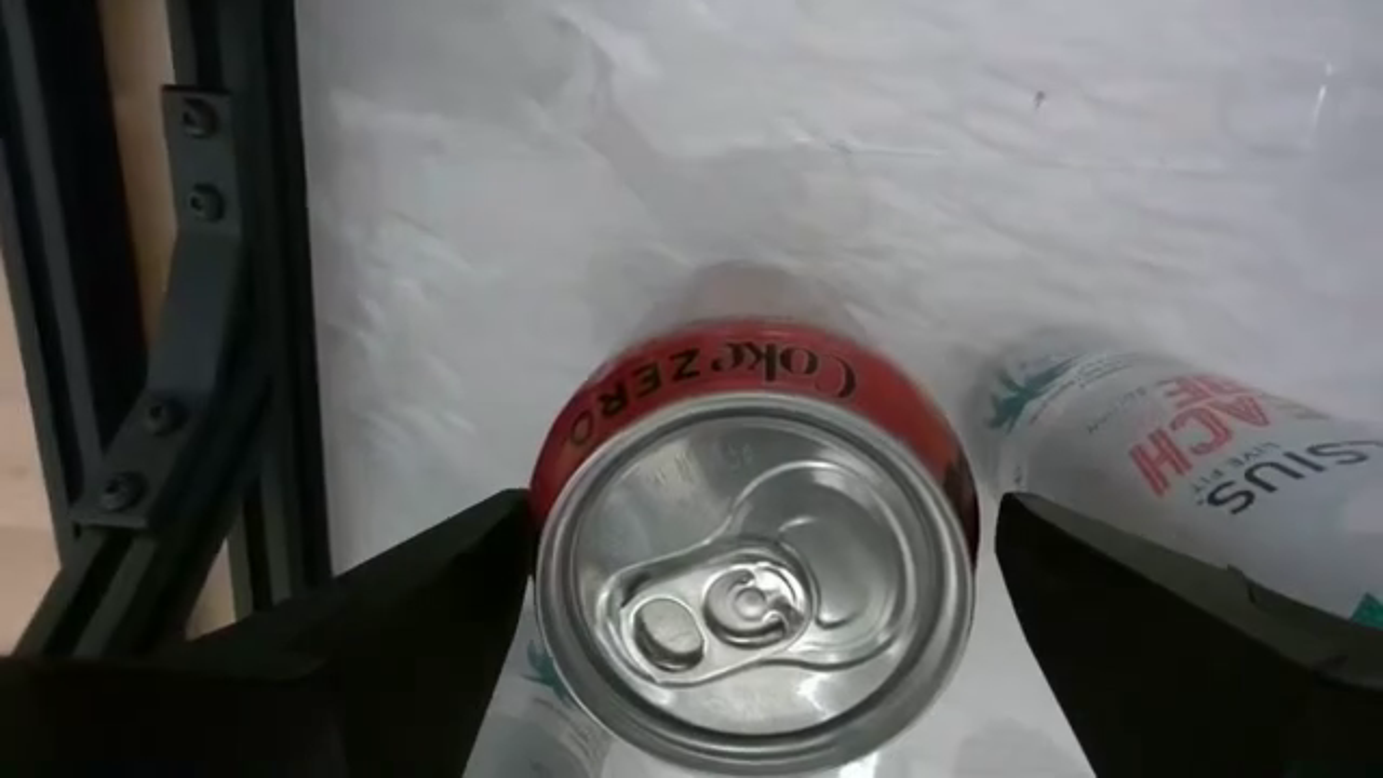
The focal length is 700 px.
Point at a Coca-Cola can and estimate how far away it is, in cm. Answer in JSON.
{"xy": [757, 489], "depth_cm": 9.0}
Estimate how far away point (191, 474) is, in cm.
15.3
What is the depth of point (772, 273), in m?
0.196
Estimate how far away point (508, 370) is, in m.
0.213
